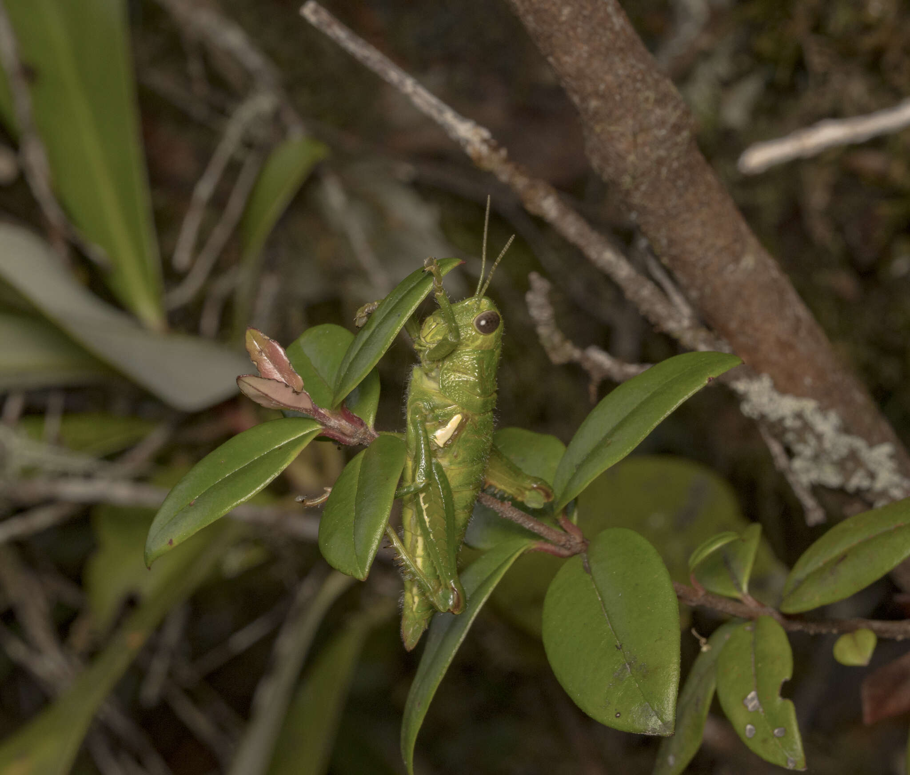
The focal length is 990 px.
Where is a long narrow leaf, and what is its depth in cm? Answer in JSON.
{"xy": [632, 417], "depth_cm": 9.3}
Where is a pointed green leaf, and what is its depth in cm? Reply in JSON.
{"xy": [616, 633], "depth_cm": 8.5}
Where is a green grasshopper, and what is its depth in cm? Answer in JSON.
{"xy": [427, 439], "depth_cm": 9.8}
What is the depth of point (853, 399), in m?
0.116
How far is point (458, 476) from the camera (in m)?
0.097
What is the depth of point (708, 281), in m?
0.107
